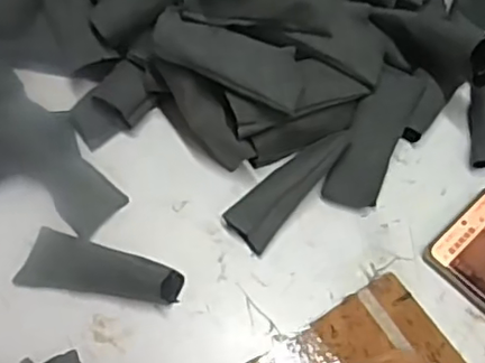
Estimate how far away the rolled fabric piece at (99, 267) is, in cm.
46.7
